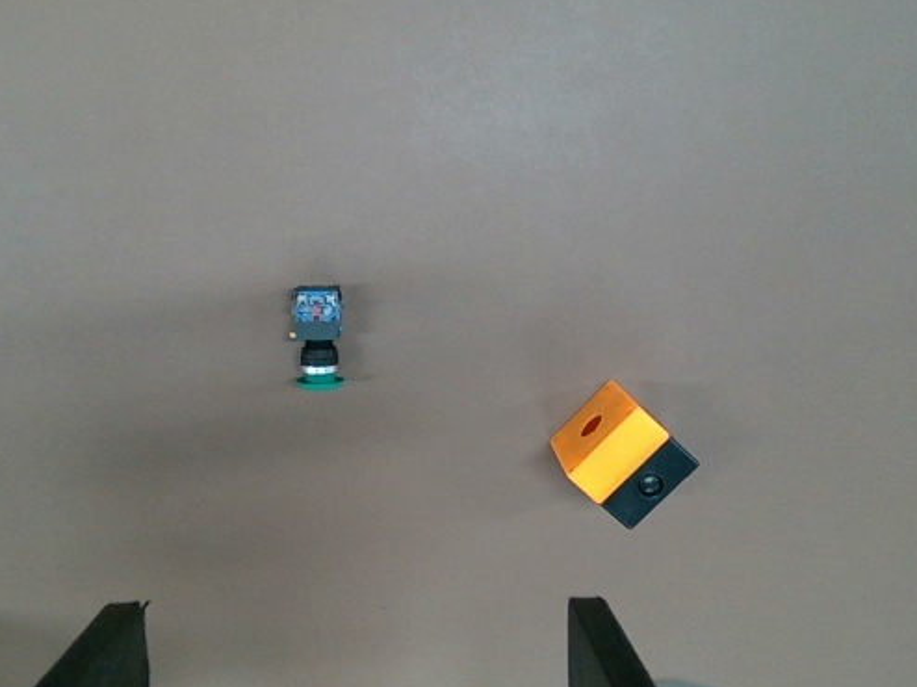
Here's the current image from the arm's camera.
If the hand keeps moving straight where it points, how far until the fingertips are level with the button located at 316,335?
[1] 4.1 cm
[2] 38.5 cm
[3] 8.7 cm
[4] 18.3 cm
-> 2
